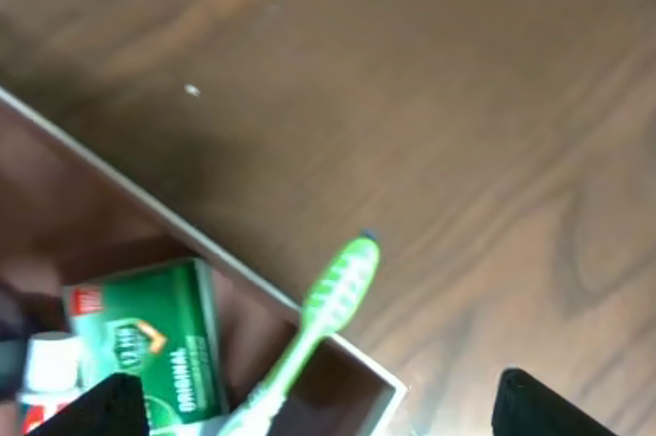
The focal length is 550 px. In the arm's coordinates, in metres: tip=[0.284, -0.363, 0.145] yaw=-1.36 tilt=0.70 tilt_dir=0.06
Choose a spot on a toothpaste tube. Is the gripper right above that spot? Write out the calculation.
Toothpaste tube: pixel (41, 391)
Going straight down, the gripper lands at: (261, 363)
Offset right in the picture ≈ -0.083 m
Offset up in the picture ≈ -0.009 m
Picture right, in the arm's axes = (cos(yaw), sin(yaw)) = (cos(-1.36), sin(-1.36)) = (0.209, -0.978)
Picture up, in the arm's axes = (-sin(yaw), cos(yaw)) = (0.978, 0.209)
Move = offset right * picture right + offset up * picture up = -0.083 * (0.209, -0.978) + (-0.009) * (0.978, 0.209) = (-0.026, 0.079) m
Target = tip + move = (0.284, -0.363) + (-0.026, 0.079) = (0.258, -0.284) m
Length of the move = sqrt((-0.026)^2 + 0.079^2) = 0.083 m
Lined up (within 0.02 m)? 0.083 >= 0.02, so no
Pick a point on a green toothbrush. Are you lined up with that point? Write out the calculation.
Green toothbrush: pixel (306, 336)
Going straight down, the gripper lands at: (261, 363)
Offset right in the picture ≈ 0.008 m
Offset up in the picture ≈ 0.012 m
Picture right, in the arm's axes = (cos(yaw), sin(yaw)) = (cos(-1.36), sin(-1.36)) = (0.209, -0.978)
Picture up, in the arm's axes = (-sin(yaw), cos(yaw)) = (0.978, 0.209)
Move = offset right * picture right + offset up * picture up = 0.008 * (0.209, -0.978) + 0.012 * (0.978, 0.209) = (0.013, -0.005) m
Target = tip + move = (0.284, -0.363) + (0.013, -0.005) = (0.297, -0.368) m
Length of the move = sqrt(0.013^2 + (-0.005)^2) = 0.014 m
Lined up (within 0.02 m)? 0.014 < 0.02, so yes
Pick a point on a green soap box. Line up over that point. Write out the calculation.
Green soap box: pixel (160, 366)
Going straight down, the gripper lands at: (261, 363)
Offset right in the picture ≈ -0.040 m
Offset up in the picture ≈ 0.000 m
Picture right, in the arm's axes = (cos(yaw), sin(yaw)) = (cos(-1.36), sin(-1.36)) = (0.209, -0.978)
Picture up, in the arm's axes = (-sin(yaw), cos(yaw)) = (0.978, 0.209)
Move = offset right * picture right + offset up * picture up = -0.040 * (0.209, -0.978) + 0.000 * (0.978, 0.209) = (-0.008, 0.039) m
Target = tip + move = (0.284, -0.363) + (-0.008, 0.039) = (0.276, -0.324) m
Length of the move = sqrt((-0.008)^2 + 0.039^2) = 0.040 m
Lined up before moving (within 0.02 m)? 0.040 >= 0.02, so no
